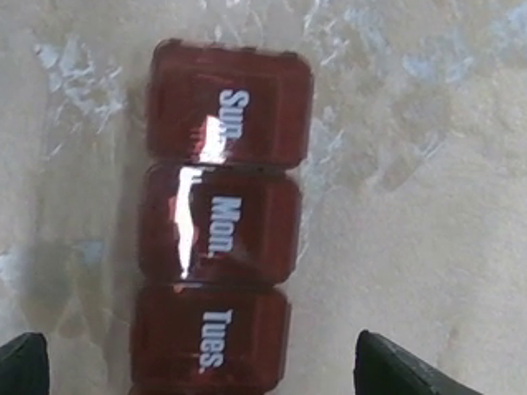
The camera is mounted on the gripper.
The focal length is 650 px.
Sanity check: how long is the cap at pixel (223, 103) really? In inches, please. Tell me briefly. Answer: Looks like 1.5 inches.
Is the cap at pixel (223, 103)'s width under 2 inches? (yes/no) Answer: yes
